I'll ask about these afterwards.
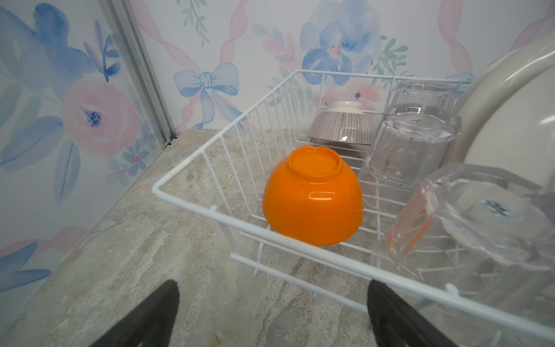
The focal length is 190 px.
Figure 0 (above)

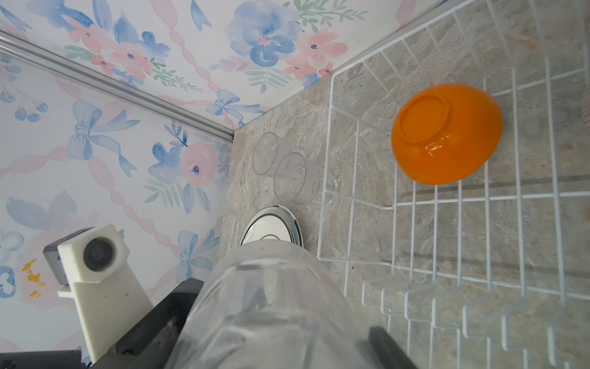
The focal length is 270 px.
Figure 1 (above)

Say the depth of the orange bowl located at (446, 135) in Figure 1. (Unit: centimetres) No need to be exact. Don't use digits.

thirty centimetres

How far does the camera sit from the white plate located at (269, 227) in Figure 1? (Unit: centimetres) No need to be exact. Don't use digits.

fifty-five centimetres

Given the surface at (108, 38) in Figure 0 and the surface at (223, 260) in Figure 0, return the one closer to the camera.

the surface at (223, 260) in Figure 0

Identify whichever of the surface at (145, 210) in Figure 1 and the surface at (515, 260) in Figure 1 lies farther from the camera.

the surface at (145, 210) in Figure 1

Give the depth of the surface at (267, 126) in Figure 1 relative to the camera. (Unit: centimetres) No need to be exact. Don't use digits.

seventy-two centimetres

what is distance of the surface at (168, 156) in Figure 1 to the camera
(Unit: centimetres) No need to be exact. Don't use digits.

seventy-seven centimetres

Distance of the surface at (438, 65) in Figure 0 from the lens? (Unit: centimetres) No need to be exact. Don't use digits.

thirty-eight centimetres

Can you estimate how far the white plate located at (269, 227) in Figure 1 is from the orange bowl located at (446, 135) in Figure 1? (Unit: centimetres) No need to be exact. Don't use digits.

thirty-five centimetres

